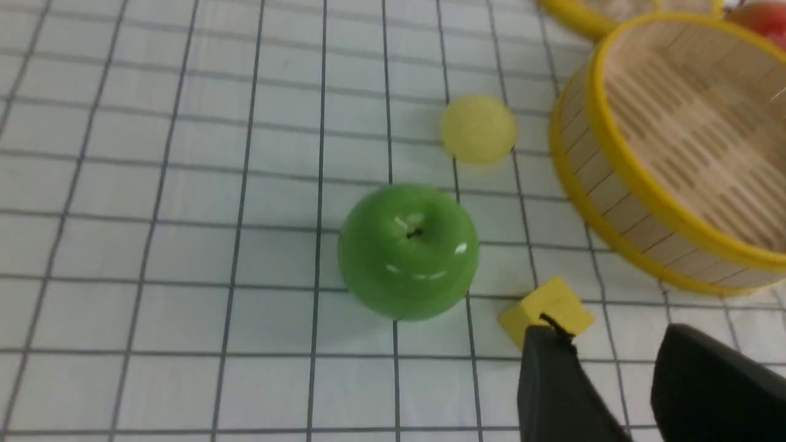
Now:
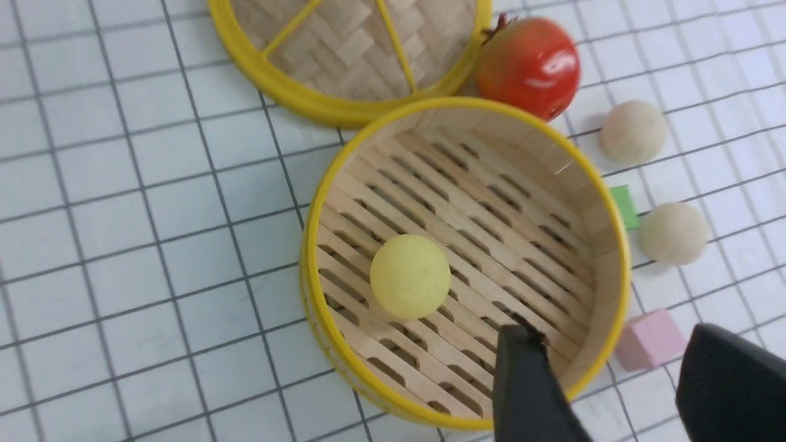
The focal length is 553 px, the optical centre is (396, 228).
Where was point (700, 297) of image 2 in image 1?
out of view
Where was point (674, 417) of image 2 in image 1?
on the gripper
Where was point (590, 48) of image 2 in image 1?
out of view
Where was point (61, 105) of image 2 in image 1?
out of view
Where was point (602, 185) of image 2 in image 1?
out of view
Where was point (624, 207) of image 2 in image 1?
out of view
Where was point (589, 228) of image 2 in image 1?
out of view
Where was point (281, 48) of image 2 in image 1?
out of view
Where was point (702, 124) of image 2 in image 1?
out of view
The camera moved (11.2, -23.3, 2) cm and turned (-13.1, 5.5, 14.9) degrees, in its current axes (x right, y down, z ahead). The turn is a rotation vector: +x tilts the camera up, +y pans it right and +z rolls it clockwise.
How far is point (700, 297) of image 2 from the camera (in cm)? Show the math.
Same point in image 1: out of view, so can't triangulate
Depth by eye: about 46.5 cm
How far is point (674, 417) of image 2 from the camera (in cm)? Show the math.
Same point in image 1: it moves with the camera, so can't triangulate
Depth by eye: about 11.4 cm
